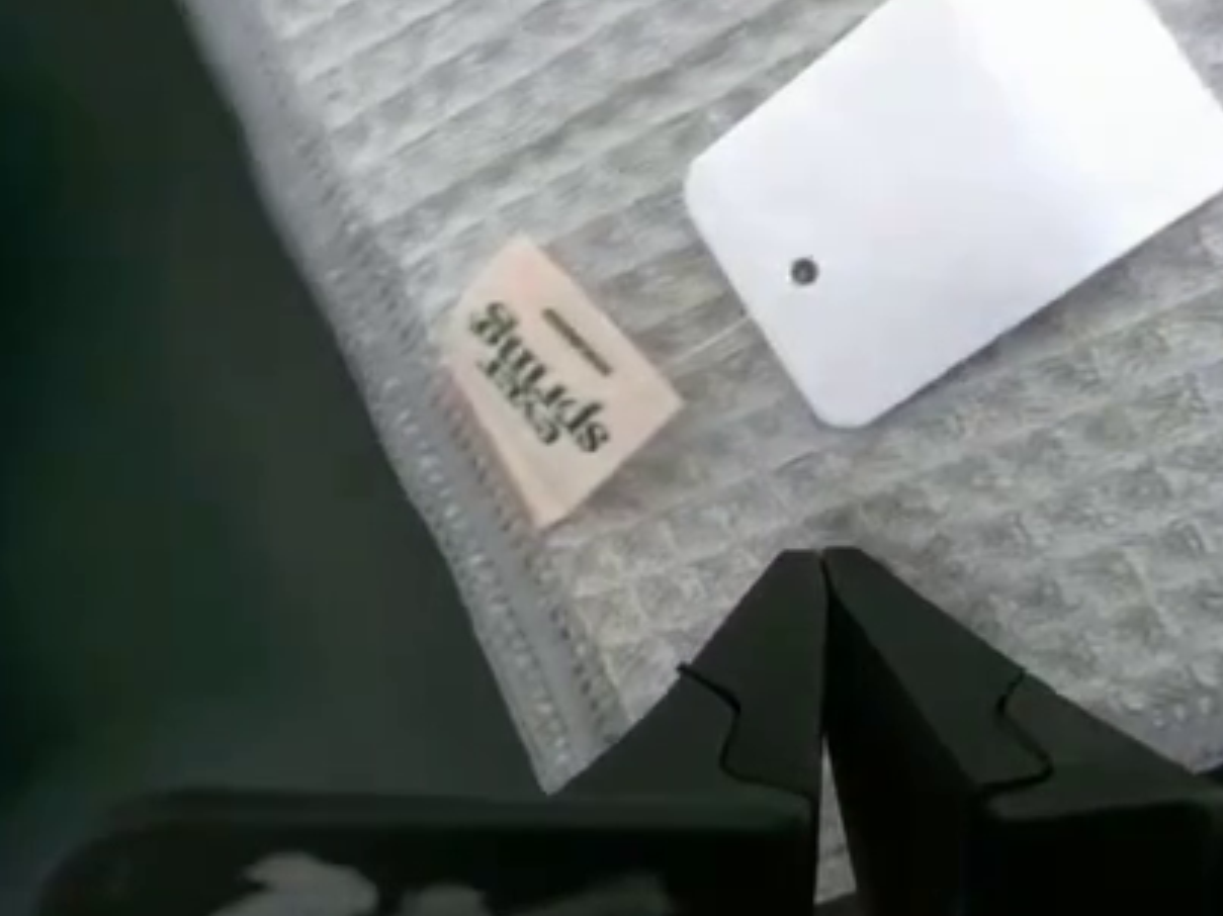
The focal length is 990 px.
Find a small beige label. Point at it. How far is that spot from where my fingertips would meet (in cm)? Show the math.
Where the fingertips would meet: at (814, 587), depth ≈ 10.9 cm
Small beige label: at (553, 414), depth ≈ 12.4 cm
Ahead = object depth − fingertip depth = 12.4 − 10.9 = 1.5 cm
Right of the fingertips ≈ -3.1 cm
Down from the fingertips ≈ -1.9 cm
Distance = √(ahead² + right² + down²) = √(1.5² + (-3.1)² + (-1.9)²) = 3.9 cm
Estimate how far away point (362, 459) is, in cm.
13.5
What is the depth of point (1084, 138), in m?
0.104
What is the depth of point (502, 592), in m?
0.129
